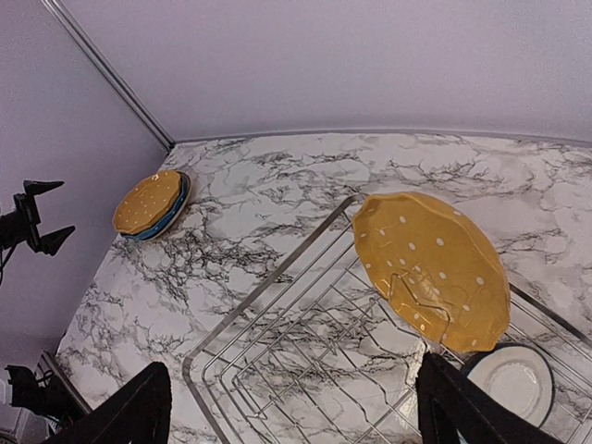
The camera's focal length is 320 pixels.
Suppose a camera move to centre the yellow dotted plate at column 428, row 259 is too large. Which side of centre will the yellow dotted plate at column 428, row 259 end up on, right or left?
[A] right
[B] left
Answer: B
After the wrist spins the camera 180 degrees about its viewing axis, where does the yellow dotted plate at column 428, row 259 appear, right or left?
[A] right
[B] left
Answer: B
